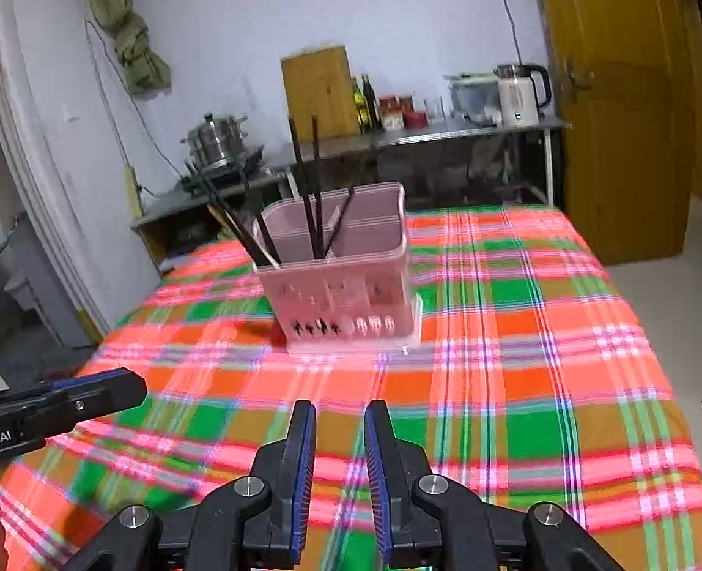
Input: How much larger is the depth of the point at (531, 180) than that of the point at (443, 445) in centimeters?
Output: Along the optical axis, the point at (531, 180) is offset behind the point at (443, 445) by 130 cm.
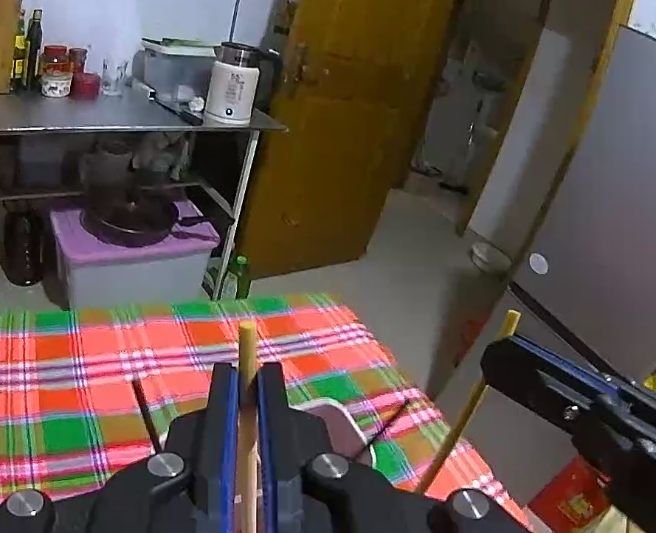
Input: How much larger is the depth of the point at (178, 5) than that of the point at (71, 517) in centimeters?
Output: Along the optical axis, the point at (178, 5) is offset behind the point at (71, 517) by 131 cm.
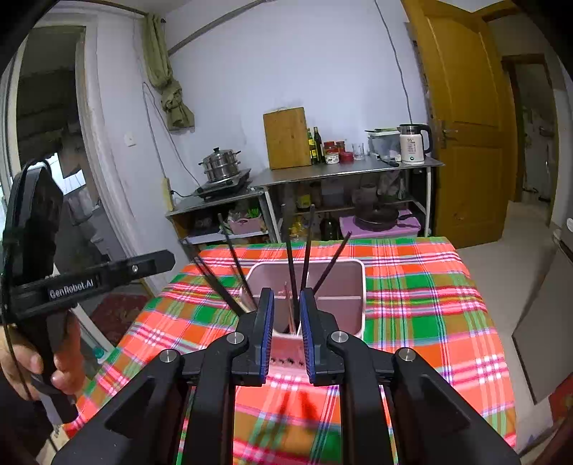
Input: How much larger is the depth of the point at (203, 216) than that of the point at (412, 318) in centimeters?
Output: Along the optical axis, the point at (203, 216) is offset behind the point at (412, 318) by 130 cm.
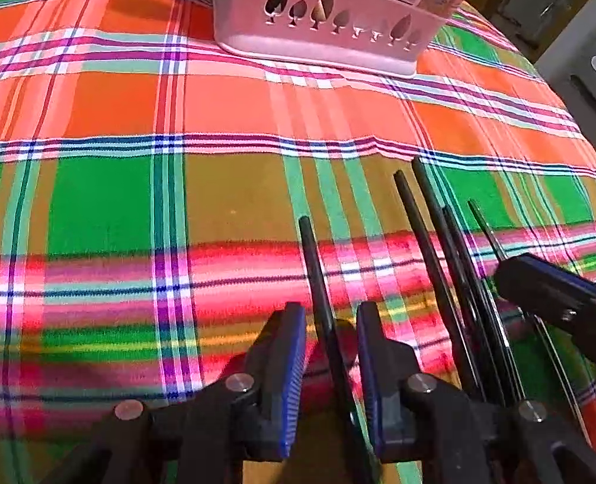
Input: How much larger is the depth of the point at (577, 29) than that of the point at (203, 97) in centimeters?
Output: Along the optical axis, the point at (577, 29) is offset behind the point at (203, 97) by 166 cm.
